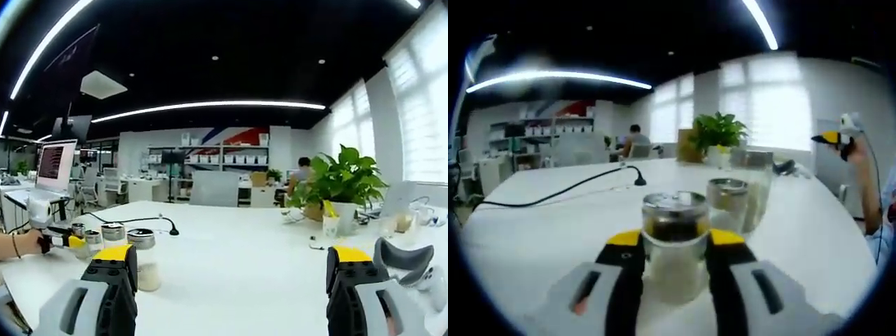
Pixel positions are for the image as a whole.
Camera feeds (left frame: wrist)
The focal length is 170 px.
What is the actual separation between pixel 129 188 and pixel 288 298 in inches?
148.06

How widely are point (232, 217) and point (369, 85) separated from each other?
3080 millimetres

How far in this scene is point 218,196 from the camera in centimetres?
155.9

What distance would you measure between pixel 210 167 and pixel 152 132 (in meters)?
2.439

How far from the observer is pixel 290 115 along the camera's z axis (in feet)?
15.967

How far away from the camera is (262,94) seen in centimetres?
358.9

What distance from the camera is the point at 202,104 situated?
3.785m

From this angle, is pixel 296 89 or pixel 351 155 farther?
pixel 296 89

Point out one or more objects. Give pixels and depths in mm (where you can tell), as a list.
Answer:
- white headset [412,262]
- laptop [55,164]
- bottles [143,262]: 258 mm

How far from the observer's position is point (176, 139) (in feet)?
18.507

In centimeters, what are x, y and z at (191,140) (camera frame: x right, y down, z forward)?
(-108.7, -90.8, 560.8)

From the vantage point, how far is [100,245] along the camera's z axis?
0.987ft

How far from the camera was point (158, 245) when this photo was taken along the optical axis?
1.600ft

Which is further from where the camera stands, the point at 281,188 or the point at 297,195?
the point at 281,188

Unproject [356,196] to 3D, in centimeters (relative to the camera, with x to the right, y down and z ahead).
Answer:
(52.2, 11.4, 52.8)

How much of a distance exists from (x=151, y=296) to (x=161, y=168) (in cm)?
552.0

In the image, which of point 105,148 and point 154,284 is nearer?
point 154,284

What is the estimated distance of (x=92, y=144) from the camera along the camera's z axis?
5.123 m
